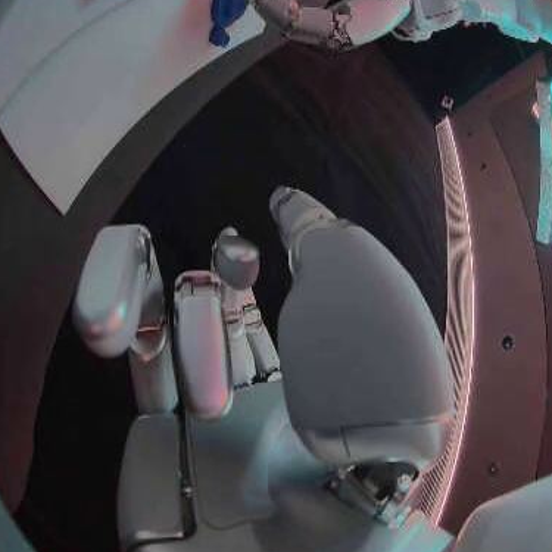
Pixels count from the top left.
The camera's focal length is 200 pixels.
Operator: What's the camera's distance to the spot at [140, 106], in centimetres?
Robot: 14.9 centimetres
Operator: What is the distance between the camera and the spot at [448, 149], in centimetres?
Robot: 165.9 centimetres
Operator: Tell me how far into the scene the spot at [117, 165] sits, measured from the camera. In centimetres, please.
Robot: 16.6 centimetres
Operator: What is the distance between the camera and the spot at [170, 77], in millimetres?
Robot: 160 millimetres
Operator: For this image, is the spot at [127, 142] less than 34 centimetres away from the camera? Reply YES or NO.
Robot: YES
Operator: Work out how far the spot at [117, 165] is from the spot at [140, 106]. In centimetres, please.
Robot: 5.8 centimetres
